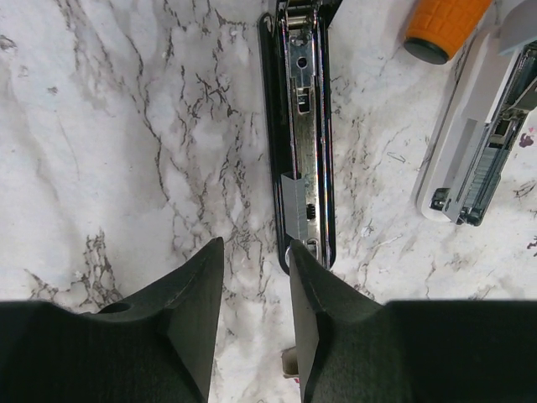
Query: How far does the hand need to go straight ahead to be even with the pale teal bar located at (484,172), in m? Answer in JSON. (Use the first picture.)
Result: {"estimate_m": 0.041}
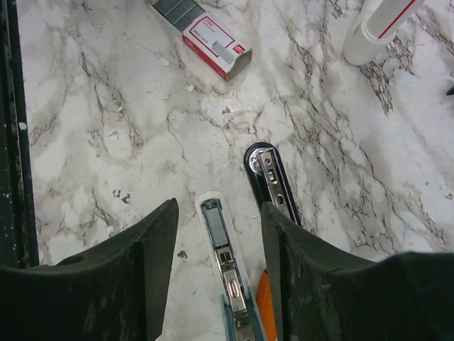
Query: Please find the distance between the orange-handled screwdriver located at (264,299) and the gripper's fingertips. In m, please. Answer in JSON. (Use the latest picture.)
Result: {"estimate_m": 0.141}
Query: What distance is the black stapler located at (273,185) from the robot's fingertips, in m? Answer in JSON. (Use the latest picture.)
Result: {"estimate_m": 0.116}
